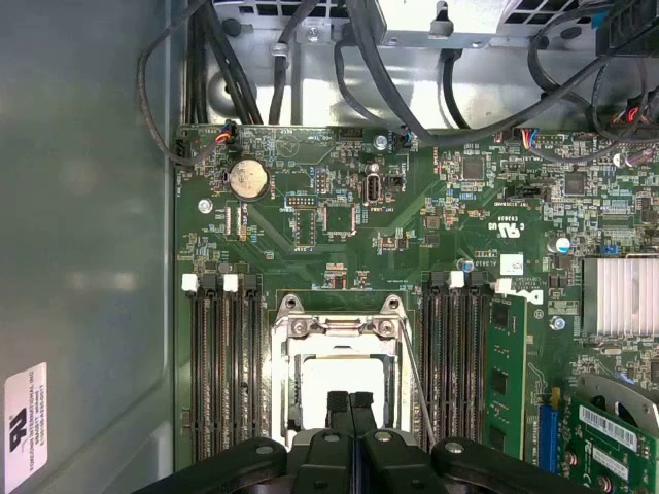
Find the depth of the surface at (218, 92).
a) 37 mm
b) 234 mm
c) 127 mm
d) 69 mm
b)
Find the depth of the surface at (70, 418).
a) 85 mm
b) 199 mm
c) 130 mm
c)
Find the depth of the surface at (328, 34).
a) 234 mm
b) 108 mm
a)
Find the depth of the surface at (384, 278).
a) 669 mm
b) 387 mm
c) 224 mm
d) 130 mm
c)
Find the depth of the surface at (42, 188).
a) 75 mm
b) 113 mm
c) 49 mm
b)
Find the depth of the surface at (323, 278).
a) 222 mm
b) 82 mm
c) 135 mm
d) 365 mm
a)
